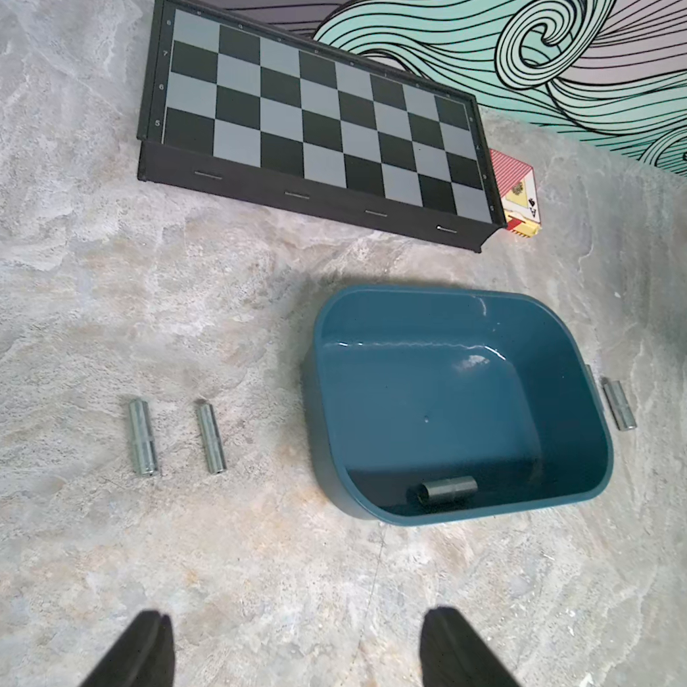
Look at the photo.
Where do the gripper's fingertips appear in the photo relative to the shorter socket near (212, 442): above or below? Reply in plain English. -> The gripper's fingertips appear below the shorter socket near (212, 442) in the photo.
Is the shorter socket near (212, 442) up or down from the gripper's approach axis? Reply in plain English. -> To aim directly at the shorter socket near (212, 442), the end effector must shift, in its own frame, down.
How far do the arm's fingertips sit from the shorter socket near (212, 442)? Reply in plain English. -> Measured from the fingertips, the shorter socket near (212, 442) is 8.7 inches away.
